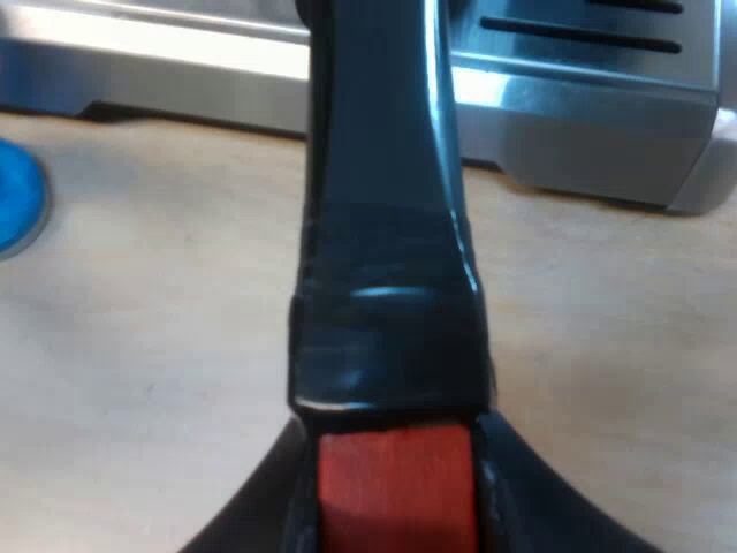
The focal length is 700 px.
Query: Which lies at a shorter distance from the camera: the handle at (386, 230) or point (509, 535)?
(A) point (509, 535) (B) the handle at (386, 230)
Result: A
Query: Which lies at a shorter distance from the camera: the blue tamper at (17, 196) or point (612, 90)?
(A) point (612, 90) (B) the blue tamper at (17, 196)
Result: A
Query: Which lies at a shorter distance from the camera: point (206, 389) or point (408, 171)?
(A) point (206, 389) (B) point (408, 171)
Result: B
Query: Which lies at a shorter distance from the camera: point (466, 380) or point (126, 179)?
(A) point (466, 380) (B) point (126, 179)
Result: A
